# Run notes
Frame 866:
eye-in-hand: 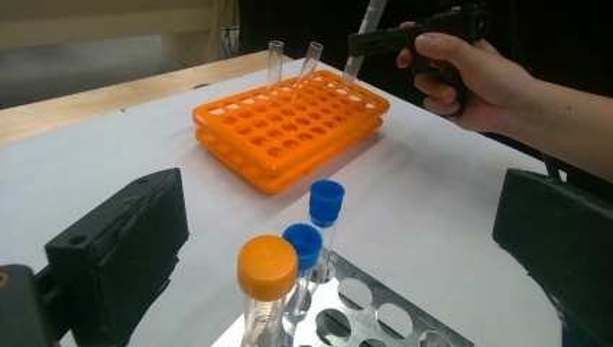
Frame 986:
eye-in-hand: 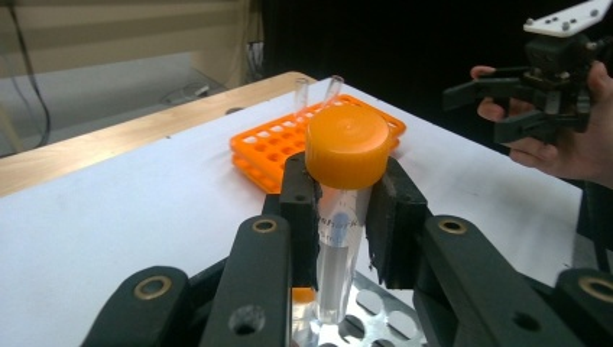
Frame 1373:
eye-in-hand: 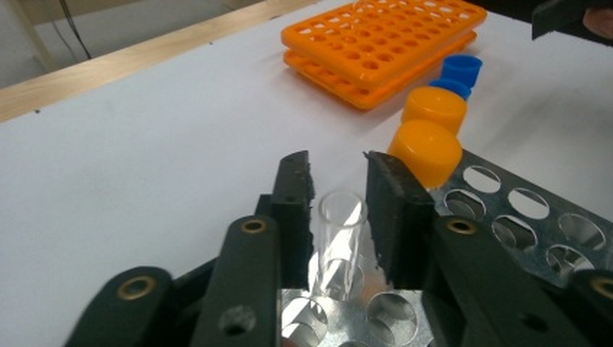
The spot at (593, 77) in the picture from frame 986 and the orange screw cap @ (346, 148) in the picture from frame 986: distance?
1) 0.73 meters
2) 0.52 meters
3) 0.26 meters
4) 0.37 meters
4
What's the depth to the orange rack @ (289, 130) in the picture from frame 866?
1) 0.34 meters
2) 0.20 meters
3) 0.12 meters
1
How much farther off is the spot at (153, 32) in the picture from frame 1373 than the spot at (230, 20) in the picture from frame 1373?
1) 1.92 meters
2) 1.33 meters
2
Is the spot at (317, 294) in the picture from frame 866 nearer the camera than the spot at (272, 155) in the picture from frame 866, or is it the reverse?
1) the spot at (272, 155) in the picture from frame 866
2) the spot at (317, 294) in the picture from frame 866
2
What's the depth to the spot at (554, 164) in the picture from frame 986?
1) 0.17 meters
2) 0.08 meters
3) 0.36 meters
3
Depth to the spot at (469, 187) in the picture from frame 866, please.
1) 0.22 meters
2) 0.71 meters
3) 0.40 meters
3
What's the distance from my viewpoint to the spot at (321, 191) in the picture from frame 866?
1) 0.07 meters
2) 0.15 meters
2
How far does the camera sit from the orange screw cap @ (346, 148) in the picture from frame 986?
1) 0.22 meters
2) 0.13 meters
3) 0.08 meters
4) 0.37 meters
3
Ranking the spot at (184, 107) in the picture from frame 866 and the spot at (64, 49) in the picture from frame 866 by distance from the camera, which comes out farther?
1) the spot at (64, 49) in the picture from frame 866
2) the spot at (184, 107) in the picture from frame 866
1
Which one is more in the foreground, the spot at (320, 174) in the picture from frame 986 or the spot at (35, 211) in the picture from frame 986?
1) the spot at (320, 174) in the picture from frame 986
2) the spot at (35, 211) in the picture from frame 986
1
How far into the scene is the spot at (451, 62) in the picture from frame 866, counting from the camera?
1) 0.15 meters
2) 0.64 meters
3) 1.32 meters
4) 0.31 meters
4
